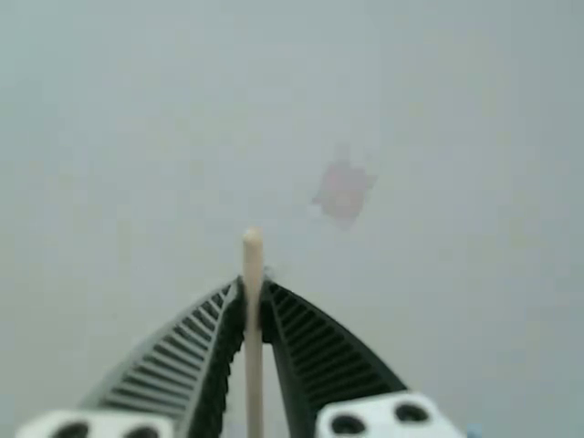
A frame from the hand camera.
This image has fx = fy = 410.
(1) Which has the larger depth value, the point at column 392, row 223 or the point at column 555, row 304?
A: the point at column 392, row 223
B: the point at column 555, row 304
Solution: B
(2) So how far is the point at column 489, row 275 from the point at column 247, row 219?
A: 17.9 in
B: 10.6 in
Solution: B
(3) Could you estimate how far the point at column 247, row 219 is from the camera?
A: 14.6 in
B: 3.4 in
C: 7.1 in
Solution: A
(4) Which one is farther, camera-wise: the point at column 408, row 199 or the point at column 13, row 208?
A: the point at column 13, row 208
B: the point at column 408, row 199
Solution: B
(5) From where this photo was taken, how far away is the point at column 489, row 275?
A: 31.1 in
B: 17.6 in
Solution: B
